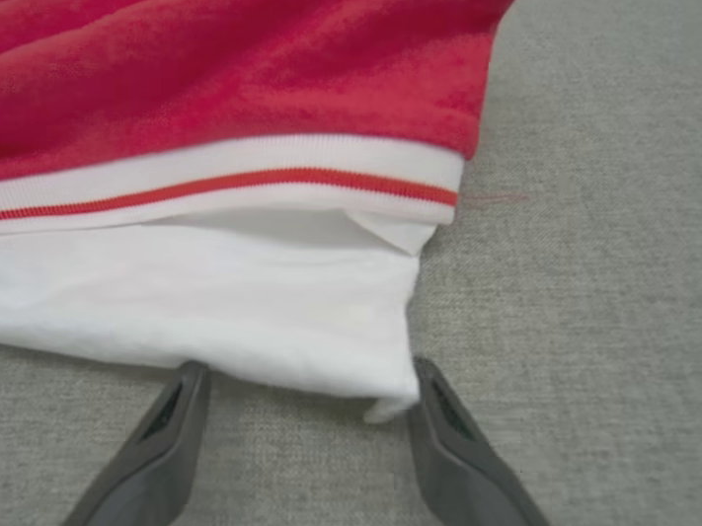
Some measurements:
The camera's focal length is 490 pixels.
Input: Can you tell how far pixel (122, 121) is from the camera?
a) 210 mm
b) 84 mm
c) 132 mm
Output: c
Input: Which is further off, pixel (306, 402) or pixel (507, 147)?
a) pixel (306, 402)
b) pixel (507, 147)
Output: b
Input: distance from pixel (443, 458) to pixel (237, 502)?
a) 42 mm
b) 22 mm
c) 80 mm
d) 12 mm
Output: a
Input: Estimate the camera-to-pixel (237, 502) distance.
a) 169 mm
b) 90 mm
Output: b
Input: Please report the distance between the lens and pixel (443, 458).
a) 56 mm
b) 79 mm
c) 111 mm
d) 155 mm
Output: b
